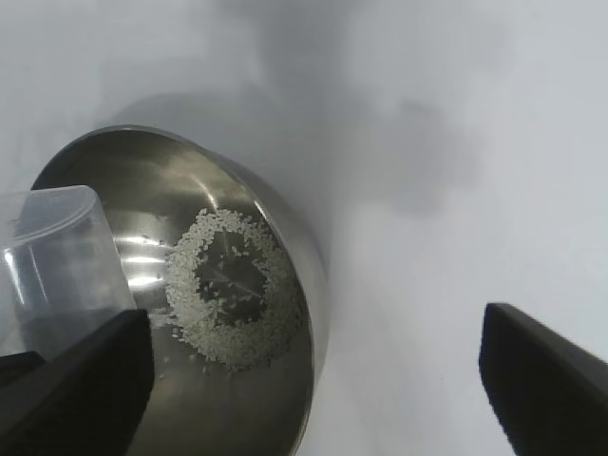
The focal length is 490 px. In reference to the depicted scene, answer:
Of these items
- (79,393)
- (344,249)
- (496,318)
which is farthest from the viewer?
(344,249)

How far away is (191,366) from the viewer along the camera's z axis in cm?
31.0

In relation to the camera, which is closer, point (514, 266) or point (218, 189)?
point (514, 266)

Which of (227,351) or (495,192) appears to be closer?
(495,192)

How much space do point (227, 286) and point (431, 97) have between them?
0.168m

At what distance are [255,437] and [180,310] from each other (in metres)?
0.098

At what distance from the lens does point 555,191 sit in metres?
0.241

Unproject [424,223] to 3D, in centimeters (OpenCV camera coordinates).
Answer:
(6.4, 0.3, 26.7)

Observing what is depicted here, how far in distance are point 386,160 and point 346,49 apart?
68mm

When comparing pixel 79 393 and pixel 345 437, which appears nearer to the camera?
pixel 79 393

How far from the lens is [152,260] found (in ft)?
1.064

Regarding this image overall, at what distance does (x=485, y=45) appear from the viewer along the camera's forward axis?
250mm

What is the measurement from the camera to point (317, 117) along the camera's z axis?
11.34 inches

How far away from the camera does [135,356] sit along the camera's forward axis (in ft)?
0.362

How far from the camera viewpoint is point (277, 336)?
29.6 cm

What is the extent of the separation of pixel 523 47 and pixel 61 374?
9.63 inches

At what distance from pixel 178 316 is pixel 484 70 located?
0.236m

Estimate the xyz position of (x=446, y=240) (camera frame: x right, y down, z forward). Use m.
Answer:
(0.075, 0.013, 0.262)

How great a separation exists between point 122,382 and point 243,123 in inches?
8.85

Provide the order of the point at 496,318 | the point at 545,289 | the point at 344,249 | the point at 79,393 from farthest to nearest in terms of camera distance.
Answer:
the point at 344,249 → the point at 545,289 → the point at 496,318 → the point at 79,393

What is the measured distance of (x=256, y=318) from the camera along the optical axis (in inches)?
11.97

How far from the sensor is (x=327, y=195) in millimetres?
288

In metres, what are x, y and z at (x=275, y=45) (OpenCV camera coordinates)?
(-0.019, -0.105, 0.296)
